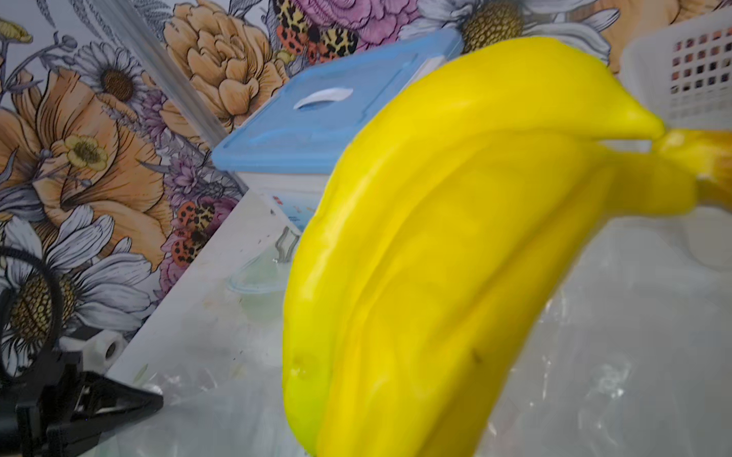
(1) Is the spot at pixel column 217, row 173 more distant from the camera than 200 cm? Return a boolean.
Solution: false
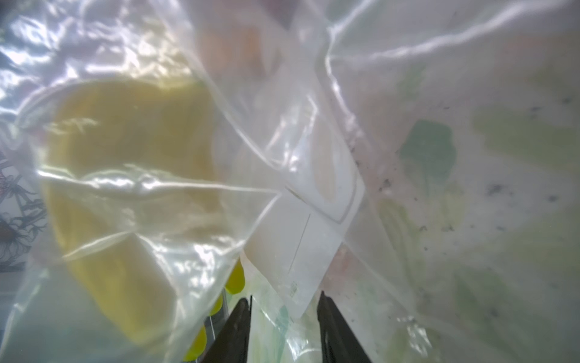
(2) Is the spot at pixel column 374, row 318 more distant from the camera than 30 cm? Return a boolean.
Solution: false
